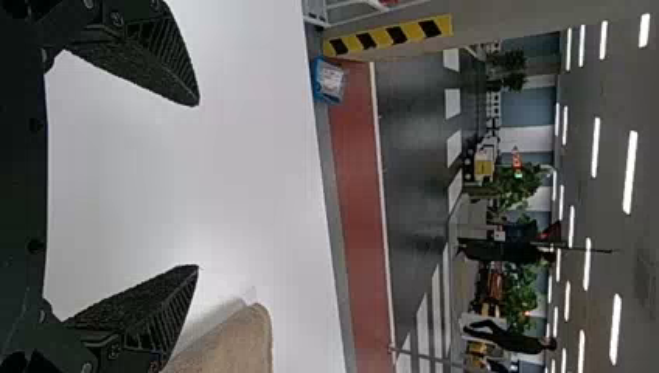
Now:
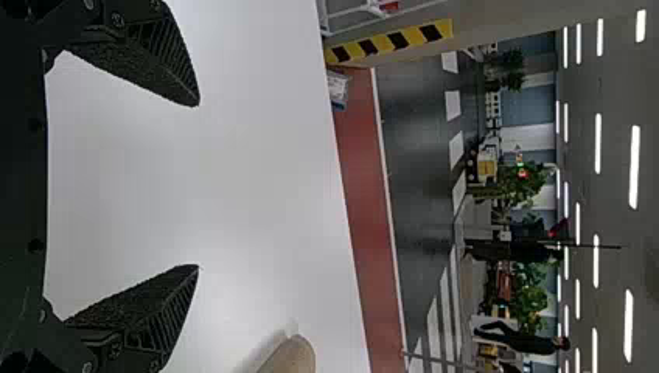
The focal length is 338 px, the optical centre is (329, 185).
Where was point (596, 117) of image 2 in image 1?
[595, 121]
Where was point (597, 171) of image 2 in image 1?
[593, 175]
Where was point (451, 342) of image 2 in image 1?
[440, 339]
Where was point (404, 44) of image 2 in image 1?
[403, 39]
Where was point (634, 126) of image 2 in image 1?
[632, 131]
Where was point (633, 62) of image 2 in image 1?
[634, 67]
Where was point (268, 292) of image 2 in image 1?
[231, 293]
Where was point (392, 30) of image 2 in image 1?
[391, 24]
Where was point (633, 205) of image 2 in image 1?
[627, 211]
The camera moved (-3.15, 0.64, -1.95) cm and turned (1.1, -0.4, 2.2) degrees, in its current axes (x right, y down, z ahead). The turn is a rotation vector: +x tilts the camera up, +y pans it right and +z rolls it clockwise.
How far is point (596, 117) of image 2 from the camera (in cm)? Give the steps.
Same point in image 1: (595, 121)
Lens distortion: small
With the camera's turn undone = (595, 121) rotated by (-1.1, 0.4, -2.2) degrees = (595, 117)
Shift in x = 595 - 596 = -1 px, too small to triangulate
Depth by eye ≈ 689.7 cm
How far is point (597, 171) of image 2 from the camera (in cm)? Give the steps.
Same point in image 1: (593, 175)
Lens distortion: small
With the camera's turn undone = (593, 175) rotated by (-1.1, 0.4, -2.2) degrees = (596, 171)
Shift in x = 596 - 597 = -1 px, too small to triangulate
Depth by eye ≈ 690.8 cm
